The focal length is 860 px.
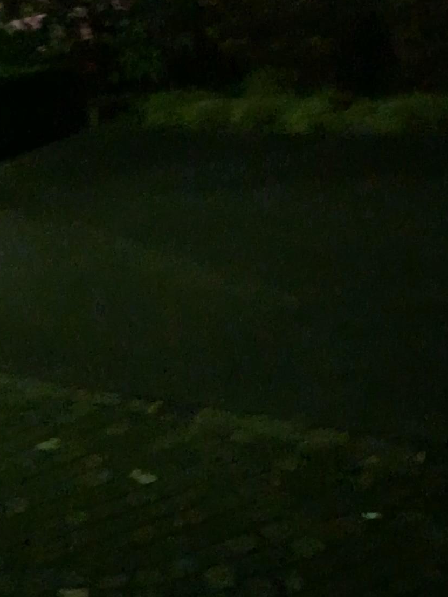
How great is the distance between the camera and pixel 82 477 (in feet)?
8.97

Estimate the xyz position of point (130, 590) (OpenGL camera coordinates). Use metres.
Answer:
(-0.24, -0.74, -2.22)

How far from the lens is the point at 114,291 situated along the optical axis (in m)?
4.38

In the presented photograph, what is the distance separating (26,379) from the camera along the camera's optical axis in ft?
11.2

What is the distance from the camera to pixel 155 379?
338 centimetres

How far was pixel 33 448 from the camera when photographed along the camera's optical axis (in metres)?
2.91

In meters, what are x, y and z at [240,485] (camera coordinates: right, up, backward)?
(0.05, -0.57, -2.66)

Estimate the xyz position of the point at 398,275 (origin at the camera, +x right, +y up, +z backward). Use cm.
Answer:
(88, 12, -441)

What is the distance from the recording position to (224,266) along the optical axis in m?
4.68

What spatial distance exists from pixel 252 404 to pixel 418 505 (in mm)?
812

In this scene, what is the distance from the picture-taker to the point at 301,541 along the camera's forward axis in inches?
93.9

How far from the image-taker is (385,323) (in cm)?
382

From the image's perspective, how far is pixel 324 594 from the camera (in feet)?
7.18
